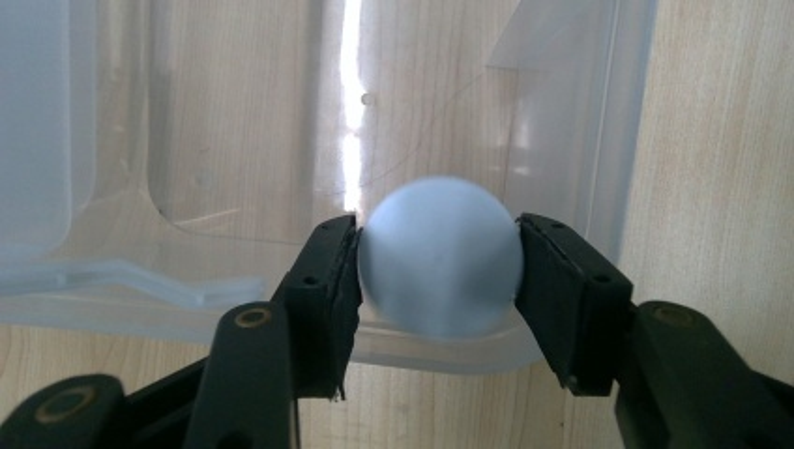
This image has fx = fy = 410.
the smooth pale blue ball measured width - 0.038 metres
